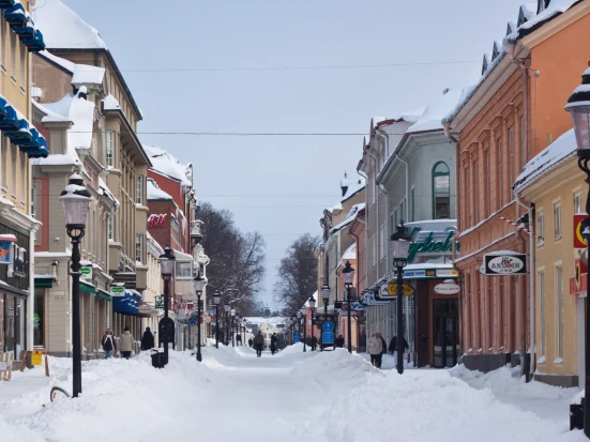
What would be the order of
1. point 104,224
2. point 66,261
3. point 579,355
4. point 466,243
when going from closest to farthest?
point 579,355 < point 466,243 < point 66,261 < point 104,224

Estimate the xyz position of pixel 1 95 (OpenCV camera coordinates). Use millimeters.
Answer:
(-7567, -3232, 33141)

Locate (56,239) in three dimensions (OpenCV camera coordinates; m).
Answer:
(-9.26, 0.71, 49.84)

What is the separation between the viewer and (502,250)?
108 ft

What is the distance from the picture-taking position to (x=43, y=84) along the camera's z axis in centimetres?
5396

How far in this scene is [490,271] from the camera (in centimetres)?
3050

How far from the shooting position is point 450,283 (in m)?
42.2

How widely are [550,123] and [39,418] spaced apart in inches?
730

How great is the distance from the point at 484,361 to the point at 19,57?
16.2 meters

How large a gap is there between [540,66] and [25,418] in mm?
18286

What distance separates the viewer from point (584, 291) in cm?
2486

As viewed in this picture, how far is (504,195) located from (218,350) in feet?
132

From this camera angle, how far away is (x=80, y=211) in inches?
754

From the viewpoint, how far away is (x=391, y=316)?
62.6m

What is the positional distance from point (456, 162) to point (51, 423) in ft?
104

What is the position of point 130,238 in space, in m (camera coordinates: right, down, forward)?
(-9.15, 0.95, 71.47)

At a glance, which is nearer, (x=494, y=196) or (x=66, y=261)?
(x=494, y=196)

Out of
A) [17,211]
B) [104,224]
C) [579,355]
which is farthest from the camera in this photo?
[104,224]

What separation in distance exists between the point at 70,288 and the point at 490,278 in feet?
60.0

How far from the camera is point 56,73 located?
54.2 m

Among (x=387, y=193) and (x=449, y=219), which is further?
(x=387, y=193)

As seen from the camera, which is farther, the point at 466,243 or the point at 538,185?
the point at 466,243

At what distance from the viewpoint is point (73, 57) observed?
59940mm
